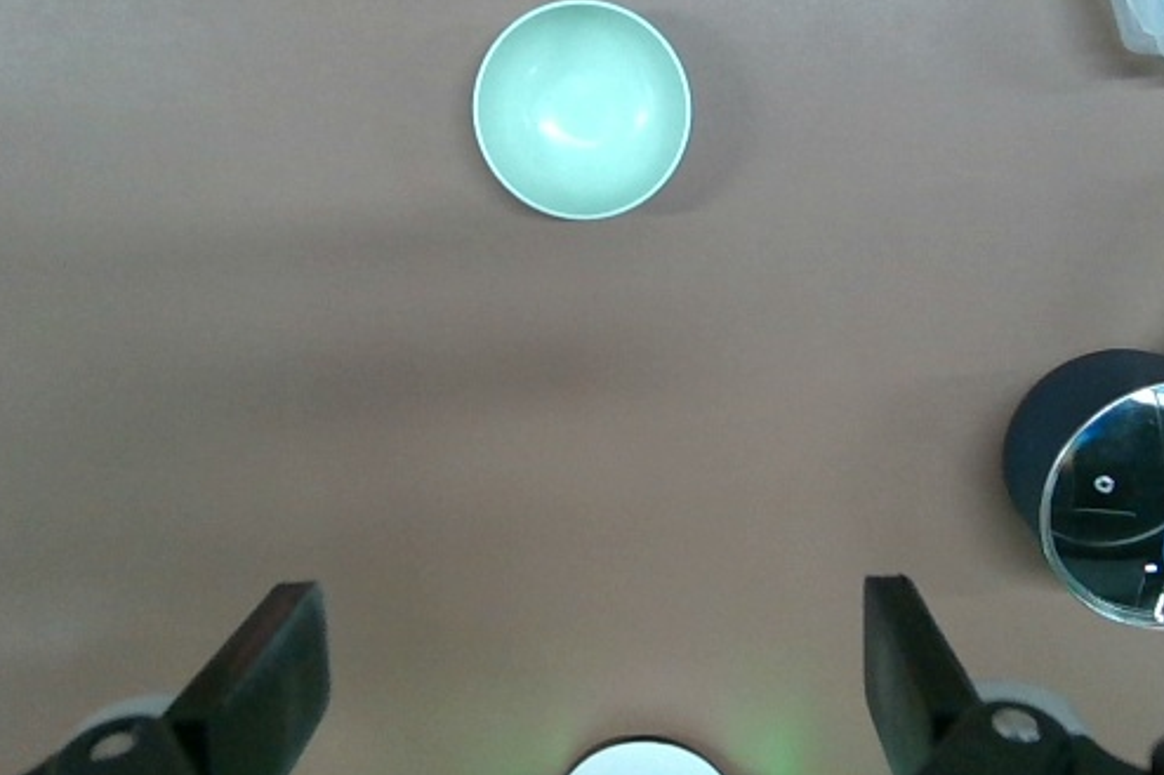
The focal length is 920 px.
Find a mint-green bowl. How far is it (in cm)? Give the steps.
Position in the image: (583, 88)
Opposite edges: (474, 109), (691, 109)
Apparent size = 691 - 474 = 217 px
Physical size ≈ 13.7 cm
Distance from the camera = focal length × physical size / apparent size = 920 × 13.7 / 217 = 58.1 cm
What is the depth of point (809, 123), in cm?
61.5
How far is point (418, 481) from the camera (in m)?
0.68
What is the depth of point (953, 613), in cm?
68.5
